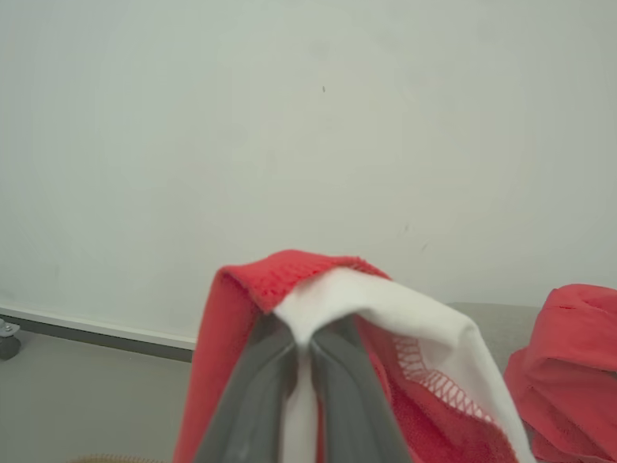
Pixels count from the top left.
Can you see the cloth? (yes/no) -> yes
